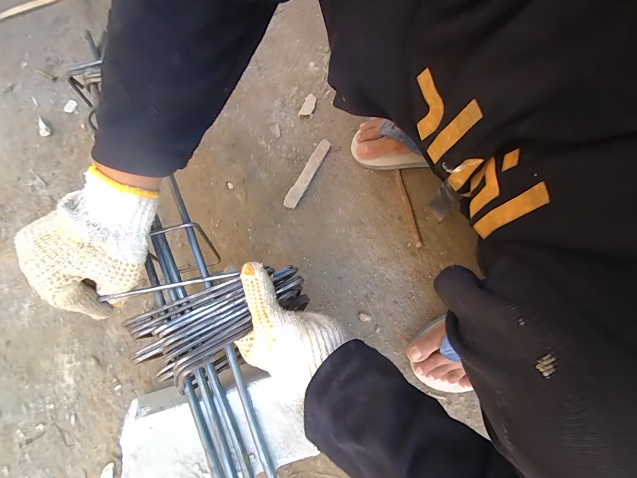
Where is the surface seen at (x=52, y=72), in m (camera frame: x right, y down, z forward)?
(-0.556, -0.348, 0.640)

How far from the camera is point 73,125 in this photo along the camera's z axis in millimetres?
602

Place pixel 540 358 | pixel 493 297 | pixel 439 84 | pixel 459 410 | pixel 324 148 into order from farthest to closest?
pixel 324 148 > pixel 459 410 > pixel 439 84 > pixel 493 297 > pixel 540 358

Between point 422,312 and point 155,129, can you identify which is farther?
point 422,312

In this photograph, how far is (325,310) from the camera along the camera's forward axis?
48.9 centimetres

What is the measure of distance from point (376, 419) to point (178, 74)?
28.3 cm

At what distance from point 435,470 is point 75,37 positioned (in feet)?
3.08

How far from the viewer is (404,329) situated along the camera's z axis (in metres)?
0.48

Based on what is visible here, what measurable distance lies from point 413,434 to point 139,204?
262 millimetres

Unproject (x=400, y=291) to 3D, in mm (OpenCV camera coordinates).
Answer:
(133, 85, 497)

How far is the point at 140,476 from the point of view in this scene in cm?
26.4

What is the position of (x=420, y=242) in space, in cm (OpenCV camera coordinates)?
(16.6, 0.6, 49.9)

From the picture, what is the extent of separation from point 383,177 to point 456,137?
0.33 meters

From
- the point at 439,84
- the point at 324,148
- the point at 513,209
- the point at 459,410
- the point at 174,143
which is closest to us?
the point at 513,209

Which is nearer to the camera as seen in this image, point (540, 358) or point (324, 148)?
point (540, 358)

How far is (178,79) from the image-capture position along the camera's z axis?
227 millimetres

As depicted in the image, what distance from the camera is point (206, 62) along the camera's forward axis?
23.6 cm

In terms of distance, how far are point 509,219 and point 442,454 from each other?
15.6cm

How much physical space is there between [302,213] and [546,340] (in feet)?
1.40

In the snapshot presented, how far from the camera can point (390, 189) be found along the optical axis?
53.7cm

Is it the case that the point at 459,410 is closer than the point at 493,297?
No

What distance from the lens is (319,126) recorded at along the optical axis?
57.9 cm

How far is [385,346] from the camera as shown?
18.80 inches
